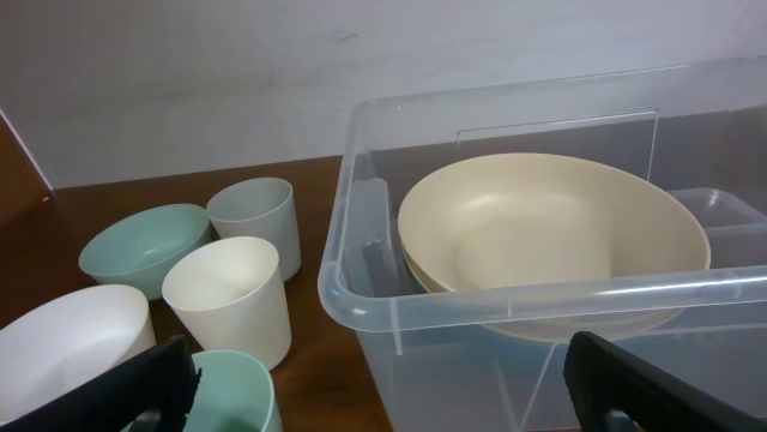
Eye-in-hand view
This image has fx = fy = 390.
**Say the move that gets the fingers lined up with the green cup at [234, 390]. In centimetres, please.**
9.1 cm left and 12.7 cm down

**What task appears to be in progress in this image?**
Sorting tableware into a container

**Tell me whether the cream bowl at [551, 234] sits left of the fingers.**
no

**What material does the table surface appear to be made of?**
The table surface appears to be made of dark brown wood.

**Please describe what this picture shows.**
A gripper is positioned over a brown table holding several pastel cups and bowls beside a clear plastic bin that contains large cream-colored dishware.

